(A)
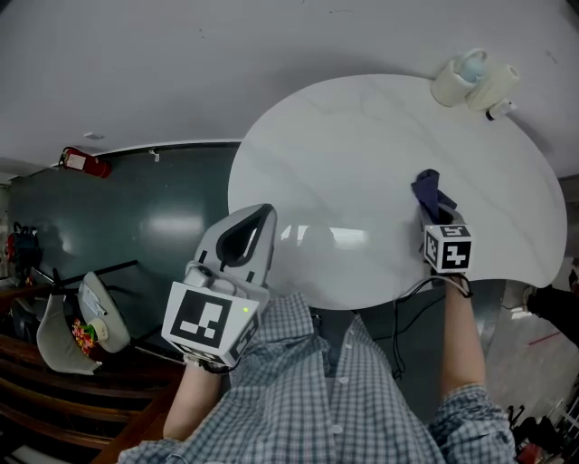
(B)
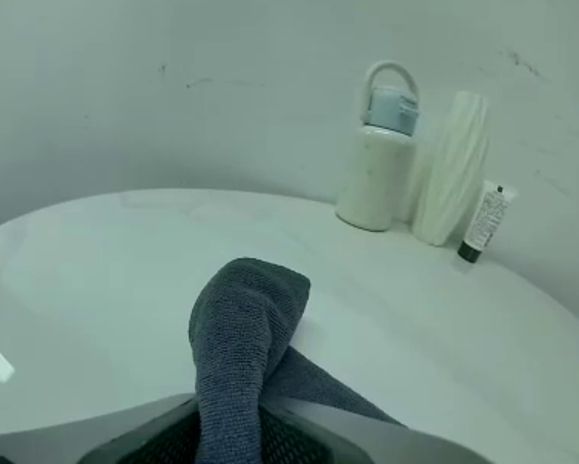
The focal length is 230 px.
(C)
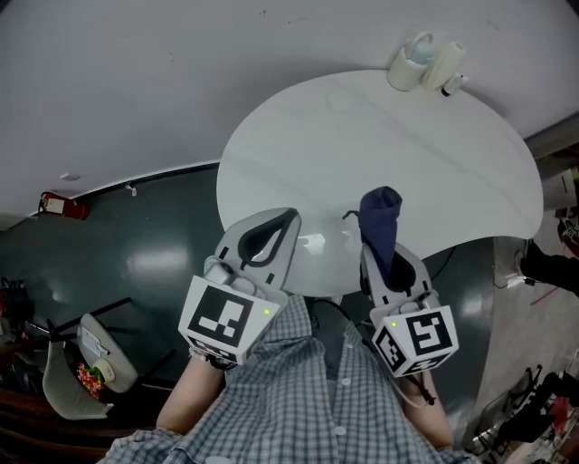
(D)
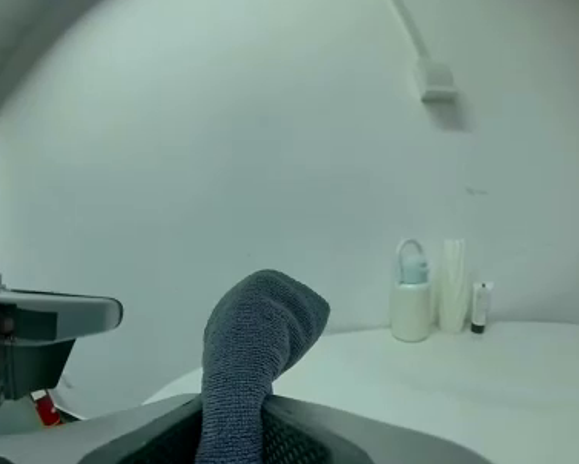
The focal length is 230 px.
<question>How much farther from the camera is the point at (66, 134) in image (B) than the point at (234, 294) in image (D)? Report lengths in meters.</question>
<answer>0.330 m</answer>
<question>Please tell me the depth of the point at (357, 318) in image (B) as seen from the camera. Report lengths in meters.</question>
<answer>About 0.175 m</answer>
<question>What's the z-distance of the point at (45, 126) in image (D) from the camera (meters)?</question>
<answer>About 0.662 m</answer>
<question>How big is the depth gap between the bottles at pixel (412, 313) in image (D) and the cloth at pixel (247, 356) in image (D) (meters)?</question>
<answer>About 0.387 m</answer>
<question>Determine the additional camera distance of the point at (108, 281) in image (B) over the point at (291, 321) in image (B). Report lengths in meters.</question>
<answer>About 0.043 m</answer>
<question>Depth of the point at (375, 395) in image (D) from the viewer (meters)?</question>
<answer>About 0.324 m</answer>
